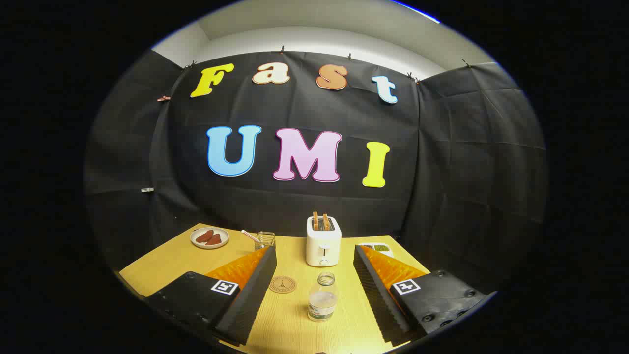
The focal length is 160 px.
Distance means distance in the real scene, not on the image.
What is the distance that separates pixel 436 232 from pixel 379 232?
1.260ft

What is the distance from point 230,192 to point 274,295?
641 mm

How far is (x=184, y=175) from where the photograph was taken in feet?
2.36

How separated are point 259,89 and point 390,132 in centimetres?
83.1

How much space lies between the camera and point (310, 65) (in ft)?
2.46

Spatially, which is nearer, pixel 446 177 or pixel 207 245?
pixel 207 245

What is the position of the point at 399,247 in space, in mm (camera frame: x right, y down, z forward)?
(395, 354, 654)

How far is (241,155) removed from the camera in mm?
754

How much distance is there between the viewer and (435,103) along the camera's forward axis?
0.78 meters

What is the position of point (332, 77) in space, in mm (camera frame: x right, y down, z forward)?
(86, -749, 784)

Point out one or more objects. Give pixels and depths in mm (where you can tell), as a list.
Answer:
- plate [209,238]: 583 mm
- wooden table [167,265]
- round brown coaster [282,284]: 381 mm
- white toaster [323,240]: 495 mm
- small clear bottle [323,298]
- white dish [378,248]

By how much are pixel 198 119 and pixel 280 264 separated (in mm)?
985

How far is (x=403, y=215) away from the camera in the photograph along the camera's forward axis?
93.1cm

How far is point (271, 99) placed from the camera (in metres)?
0.74

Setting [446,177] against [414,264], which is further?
[446,177]

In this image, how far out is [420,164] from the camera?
35.84 inches

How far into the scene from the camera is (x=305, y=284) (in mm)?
395
